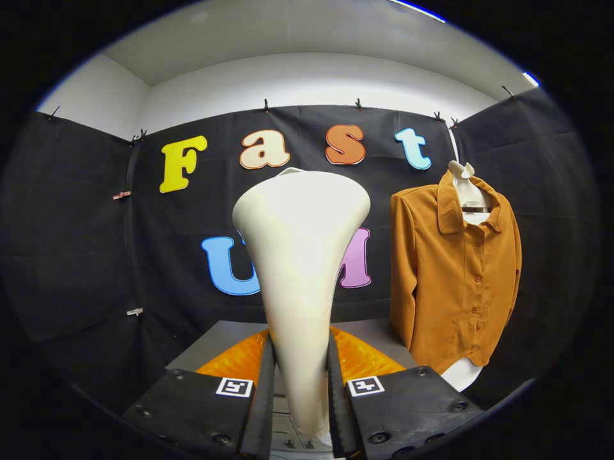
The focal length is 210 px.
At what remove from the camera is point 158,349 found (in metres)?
0.838

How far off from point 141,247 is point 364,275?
1.161 metres

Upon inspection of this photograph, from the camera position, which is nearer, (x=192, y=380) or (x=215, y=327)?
(x=192, y=380)

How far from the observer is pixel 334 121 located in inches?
38.00

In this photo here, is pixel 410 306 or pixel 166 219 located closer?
pixel 410 306

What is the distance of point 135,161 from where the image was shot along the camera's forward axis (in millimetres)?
848

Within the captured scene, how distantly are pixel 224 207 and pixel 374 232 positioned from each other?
2.334 feet

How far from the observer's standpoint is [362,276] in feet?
3.070

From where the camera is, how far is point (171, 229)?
879mm

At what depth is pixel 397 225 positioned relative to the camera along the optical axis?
424 mm

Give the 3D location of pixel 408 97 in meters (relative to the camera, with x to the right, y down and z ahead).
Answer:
(0.713, -1.074, 1.044)

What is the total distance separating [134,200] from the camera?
0.853 metres

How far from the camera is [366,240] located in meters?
0.947

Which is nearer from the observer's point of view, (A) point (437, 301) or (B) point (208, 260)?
(A) point (437, 301)

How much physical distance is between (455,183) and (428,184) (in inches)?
27.15

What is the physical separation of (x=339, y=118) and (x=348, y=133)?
11.8 centimetres

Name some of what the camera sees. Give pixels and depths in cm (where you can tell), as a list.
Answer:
- steamer [299, 255]: 11.5 cm
- orange mat [364, 358]: 8.7 cm
- black cloth wall [73, 243]
- grey table [219, 342]: 44.9 cm
- white wall [309, 84]: 98.5 cm

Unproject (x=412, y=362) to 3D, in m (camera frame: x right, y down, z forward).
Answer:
(0.228, 0.317, 0.313)
